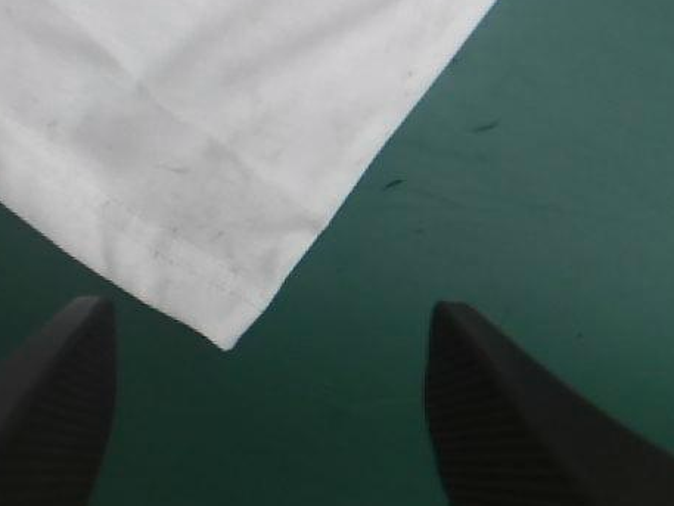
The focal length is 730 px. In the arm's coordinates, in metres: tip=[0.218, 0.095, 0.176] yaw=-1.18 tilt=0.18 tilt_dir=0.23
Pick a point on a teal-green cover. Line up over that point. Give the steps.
Teal-green cover: at (561, 136)
Where the gripper would land: (259, 213)
Gap right in the picture ≈ 0.090 m
Gap up in the picture ≈ 0.022 m
Picture right, in the arm's axes = (cos(yaw), sin(yaw)) = (cos(-1.18), sin(-1.18)) = (0.381, -0.925)
Picture up, in the arm's axes = (-sin(yaw), cos(yaw)) = (0.925, 0.381)
Move = gap right × picture right + gap up × picture up = 0.090 × (0.381, -0.925) + 0.022 × (0.925, 0.381) = (0.055, -0.075) m
Target = tip + move = (0.218, 0.095) + (0.055, -0.075) = (0.273, 0.020) m
Distance to move = √(0.055² + (-0.075)²) = 0.093 m
Lined up before the move (within 0.02 m)? 0.093 ≥ 0.02, so no
